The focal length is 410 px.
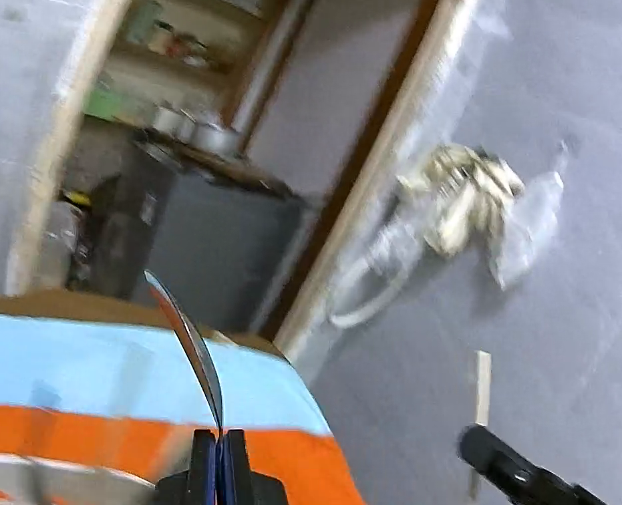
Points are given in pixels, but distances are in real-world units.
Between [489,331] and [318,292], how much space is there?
449mm

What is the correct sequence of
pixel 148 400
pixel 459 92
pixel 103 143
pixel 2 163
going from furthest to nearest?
pixel 103 143 > pixel 459 92 > pixel 2 163 > pixel 148 400

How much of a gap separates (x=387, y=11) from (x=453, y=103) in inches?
24.21

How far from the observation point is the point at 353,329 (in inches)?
43.83

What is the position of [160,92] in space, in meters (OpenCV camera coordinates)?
(-0.698, -0.835, 1.868)

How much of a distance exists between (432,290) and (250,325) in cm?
77.3

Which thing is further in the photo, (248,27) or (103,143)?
(248,27)

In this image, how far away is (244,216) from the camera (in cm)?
127.7

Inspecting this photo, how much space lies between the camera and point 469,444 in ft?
0.57

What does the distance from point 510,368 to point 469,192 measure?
377mm

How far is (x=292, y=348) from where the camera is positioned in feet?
3.60

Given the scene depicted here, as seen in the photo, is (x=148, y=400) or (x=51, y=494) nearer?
(x=51, y=494)

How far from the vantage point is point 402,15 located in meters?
1.28

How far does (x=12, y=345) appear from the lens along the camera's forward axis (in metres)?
0.33

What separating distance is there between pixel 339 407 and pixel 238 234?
613mm

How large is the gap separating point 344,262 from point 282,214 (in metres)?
0.40

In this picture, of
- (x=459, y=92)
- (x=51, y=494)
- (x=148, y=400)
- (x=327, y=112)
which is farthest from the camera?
(x=327, y=112)

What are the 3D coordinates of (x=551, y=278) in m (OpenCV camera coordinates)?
(0.501, 0.026, 0.745)

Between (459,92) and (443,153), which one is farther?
(459,92)

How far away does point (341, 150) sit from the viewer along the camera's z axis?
1388mm

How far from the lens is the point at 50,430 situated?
27.4 centimetres

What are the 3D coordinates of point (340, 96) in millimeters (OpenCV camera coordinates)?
(131, -582, 1462)

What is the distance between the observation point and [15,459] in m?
0.14
